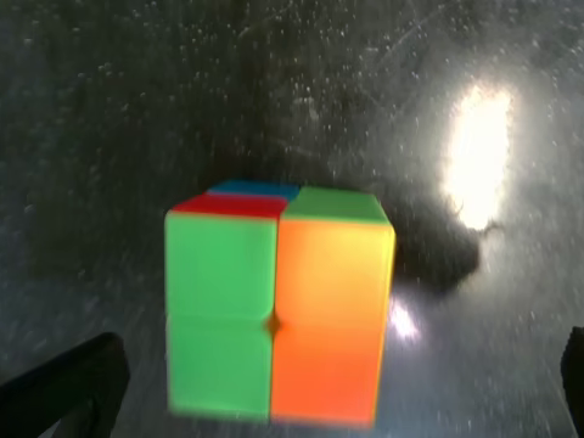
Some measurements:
The distance from the spot at pixel (220, 39) to the colour cube at (279, 303) is 0.087 meters.
Between the spot at pixel (493, 247) and the colour cube at (279, 303), the one more in the foreground is the colour cube at (279, 303).
The segment joining the spot at pixel (282, 301) and the spot at pixel (0, 375) has a length of 0.138 meters.
Of the spot at pixel (220, 39) and the spot at pixel (282, 301), the more remote from the camera is the spot at pixel (220, 39).
